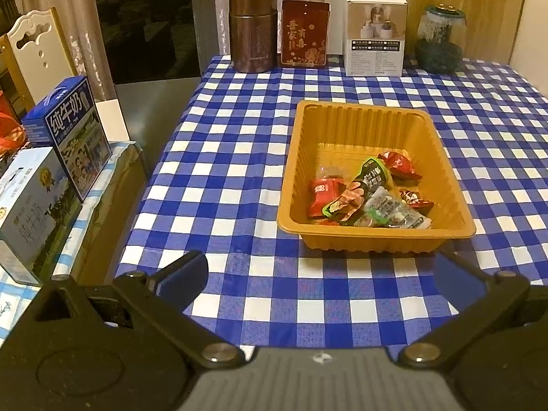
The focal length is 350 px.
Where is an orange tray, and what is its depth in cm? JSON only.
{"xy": [458, 201], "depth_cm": 38.0}
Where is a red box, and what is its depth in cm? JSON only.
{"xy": [305, 34], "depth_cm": 73.7}
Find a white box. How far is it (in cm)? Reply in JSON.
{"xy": [376, 36], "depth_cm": 71.2}
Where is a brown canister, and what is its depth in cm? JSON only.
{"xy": [253, 34], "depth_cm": 71.5}
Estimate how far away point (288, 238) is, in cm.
40.8
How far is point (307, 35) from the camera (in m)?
0.74
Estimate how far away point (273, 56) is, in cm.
77.2
